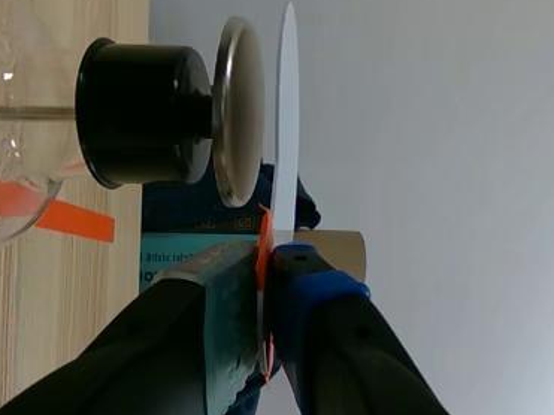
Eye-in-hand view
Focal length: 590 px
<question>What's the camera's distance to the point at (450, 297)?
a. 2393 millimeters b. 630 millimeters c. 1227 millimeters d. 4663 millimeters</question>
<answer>c</answer>
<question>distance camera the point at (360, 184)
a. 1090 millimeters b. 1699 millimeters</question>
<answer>a</answer>
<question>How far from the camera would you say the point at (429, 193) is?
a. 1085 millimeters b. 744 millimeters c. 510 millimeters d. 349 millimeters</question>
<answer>a</answer>
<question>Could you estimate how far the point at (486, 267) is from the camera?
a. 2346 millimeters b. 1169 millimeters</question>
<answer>b</answer>
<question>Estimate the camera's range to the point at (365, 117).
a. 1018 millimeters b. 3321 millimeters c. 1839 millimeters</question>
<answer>a</answer>
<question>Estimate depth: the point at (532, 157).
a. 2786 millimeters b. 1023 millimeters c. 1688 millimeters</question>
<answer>b</answer>
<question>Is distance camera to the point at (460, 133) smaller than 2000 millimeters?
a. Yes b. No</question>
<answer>a</answer>
